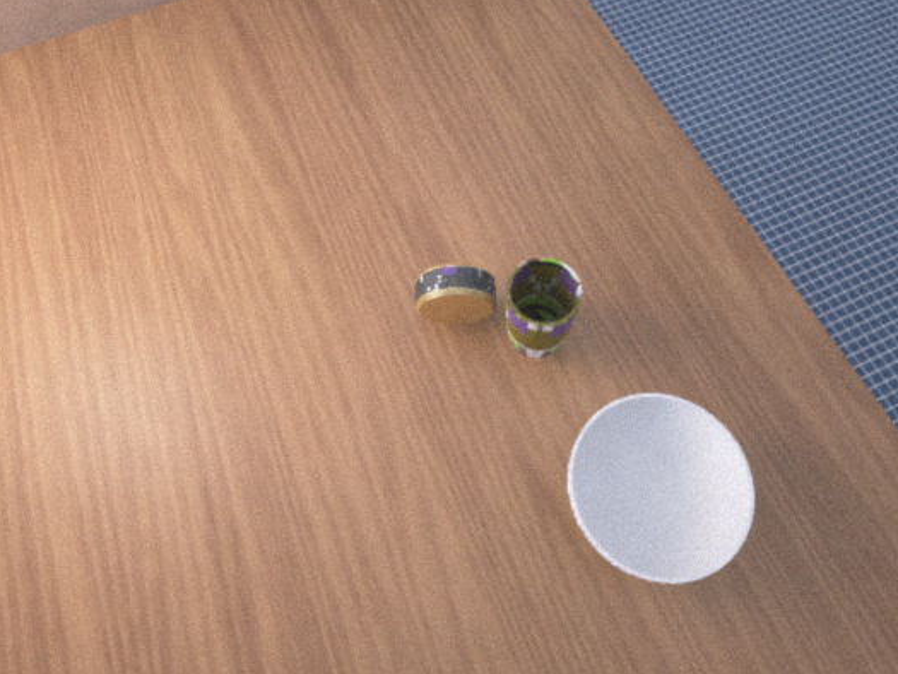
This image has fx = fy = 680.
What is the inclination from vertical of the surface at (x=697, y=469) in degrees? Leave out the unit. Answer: 44
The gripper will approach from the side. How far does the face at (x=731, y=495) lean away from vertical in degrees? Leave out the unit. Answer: 23
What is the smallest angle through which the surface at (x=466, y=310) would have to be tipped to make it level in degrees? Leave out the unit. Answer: 90
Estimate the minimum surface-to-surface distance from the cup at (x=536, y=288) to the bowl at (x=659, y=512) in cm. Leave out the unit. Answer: 8
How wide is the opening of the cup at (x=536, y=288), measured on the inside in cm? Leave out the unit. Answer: 7
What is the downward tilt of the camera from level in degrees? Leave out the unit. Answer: 69
